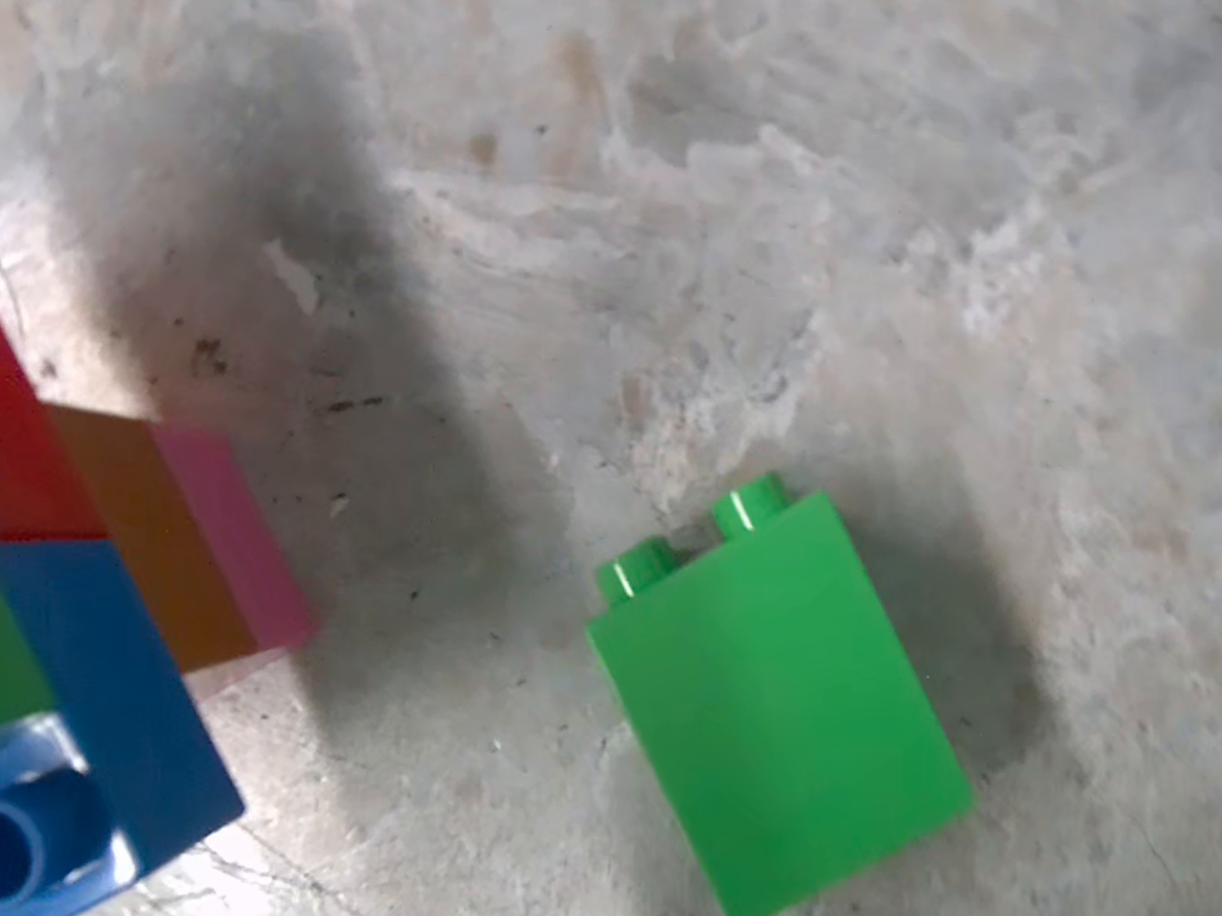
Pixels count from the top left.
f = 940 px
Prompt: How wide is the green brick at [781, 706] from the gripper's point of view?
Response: The width across the green brick at [781, 706] works out to 3.2 cm.

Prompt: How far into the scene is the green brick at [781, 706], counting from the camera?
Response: The green brick at [781, 706] sits 11.0 cm from the camera.

